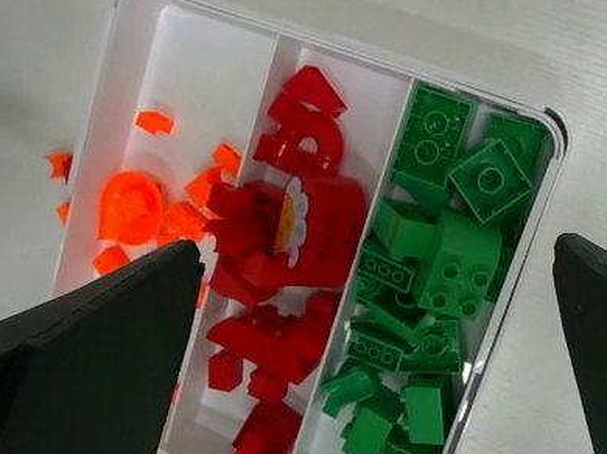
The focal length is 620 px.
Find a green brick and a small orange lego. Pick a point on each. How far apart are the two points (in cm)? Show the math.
Green brick: pixel (489, 178), depth ≈ 31.3 cm
Small orange lego: pixel (156, 123), depth ≈ 38.2 cm
Gap in the image plane ≈ 19.9 cm
Depth gap = 38.2 - 31.3 = 6.9 cm
Straight-line distance = sqrt(gap in the image plane^2 + depth gap^2) = sqrt(19.9^2 + 6.9^2) = 21.1 cm
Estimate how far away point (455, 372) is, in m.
0.339
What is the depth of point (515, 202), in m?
0.318
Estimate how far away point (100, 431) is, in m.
0.099
